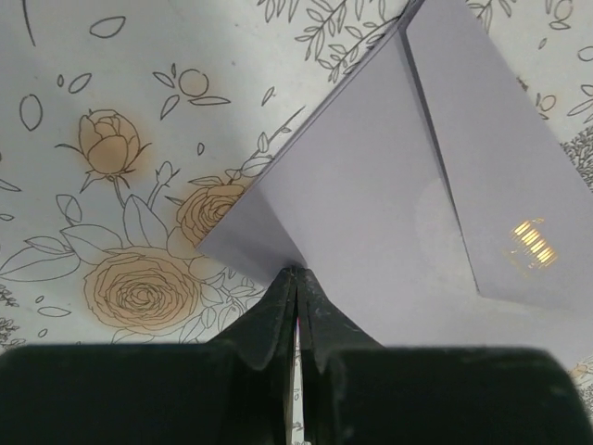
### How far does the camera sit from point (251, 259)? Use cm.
Roughly 14.3 cm from the viewpoint.

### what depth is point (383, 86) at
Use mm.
That's 119 mm.

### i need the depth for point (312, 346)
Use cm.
Maybe 7.8 cm.

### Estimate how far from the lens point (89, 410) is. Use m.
Roughly 0.031 m.

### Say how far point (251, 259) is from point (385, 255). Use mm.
It comes to 52 mm.

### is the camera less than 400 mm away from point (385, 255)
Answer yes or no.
yes

